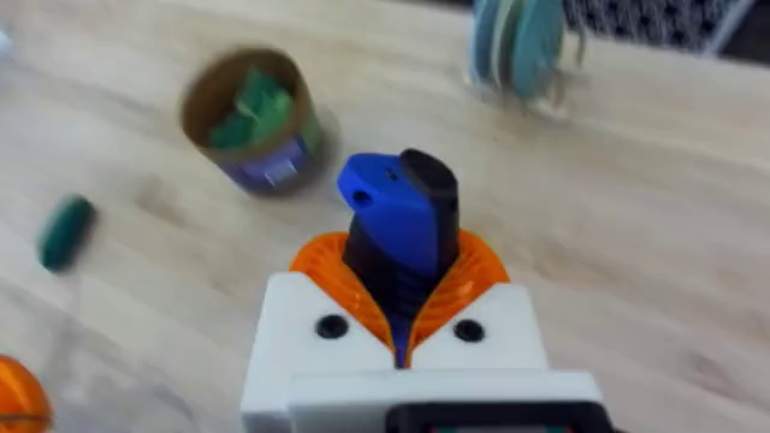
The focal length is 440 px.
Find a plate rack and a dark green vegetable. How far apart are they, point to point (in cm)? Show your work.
Plate rack: pixel (552, 108), depth ≈ 50.3 cm
Dark green vegetable: pixel (64, 231), depth ≈ 51.3 cm
Gap in the image plane ≈ 58.3 cm
Depth gap = 51.3 - 50.3 = 1.0 cm
Straight-line distance = sqrt(gap in the image plane^2 + depth gap^2) = sqrt(58.3^2 + 1.0^2) = 58.3 cm
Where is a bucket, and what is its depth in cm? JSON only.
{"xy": [259, 120], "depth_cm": 45.2}
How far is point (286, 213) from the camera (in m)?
0.506
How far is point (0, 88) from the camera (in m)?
0.667
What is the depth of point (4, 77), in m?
0.676
